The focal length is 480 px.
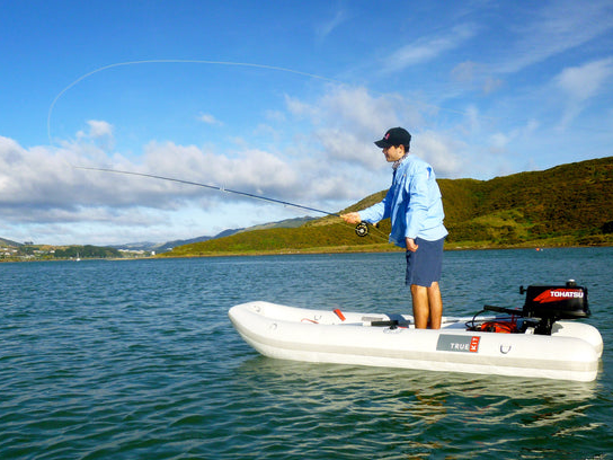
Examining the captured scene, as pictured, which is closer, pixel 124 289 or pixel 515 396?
pixel 515 396

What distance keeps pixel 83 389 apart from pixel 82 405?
84 centimetres

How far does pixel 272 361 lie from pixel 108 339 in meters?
5.05

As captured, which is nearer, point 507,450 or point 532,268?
point 507,450

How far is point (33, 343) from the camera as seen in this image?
11281mm

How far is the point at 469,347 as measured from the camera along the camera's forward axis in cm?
691

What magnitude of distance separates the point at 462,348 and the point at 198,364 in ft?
15.0

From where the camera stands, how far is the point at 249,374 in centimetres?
775

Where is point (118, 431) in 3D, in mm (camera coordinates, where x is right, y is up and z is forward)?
(-2145, -2303, 5498)

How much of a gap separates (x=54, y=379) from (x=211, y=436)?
4.13m

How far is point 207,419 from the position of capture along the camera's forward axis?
18.9 feet

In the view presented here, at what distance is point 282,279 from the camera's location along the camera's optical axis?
36.6 m

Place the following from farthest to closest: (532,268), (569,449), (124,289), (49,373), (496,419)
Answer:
1. (532,268)
2. (124,289)
3. (49,373)
4. (496,419)
5. (569,449)

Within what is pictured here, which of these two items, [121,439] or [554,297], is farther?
[554,297]

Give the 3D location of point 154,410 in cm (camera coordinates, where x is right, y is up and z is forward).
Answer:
(-194, -232, 615)

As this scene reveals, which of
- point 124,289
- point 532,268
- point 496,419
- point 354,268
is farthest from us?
point 354,268

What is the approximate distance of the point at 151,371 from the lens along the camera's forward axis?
8225mm

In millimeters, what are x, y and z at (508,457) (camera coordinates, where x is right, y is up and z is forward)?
(1899, -2131, 4445)

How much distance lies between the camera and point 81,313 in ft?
55.0

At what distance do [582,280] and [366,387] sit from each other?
23.2m

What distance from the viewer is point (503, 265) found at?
45.2m

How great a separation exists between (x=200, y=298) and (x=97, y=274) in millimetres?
44685

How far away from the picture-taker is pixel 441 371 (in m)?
7.16
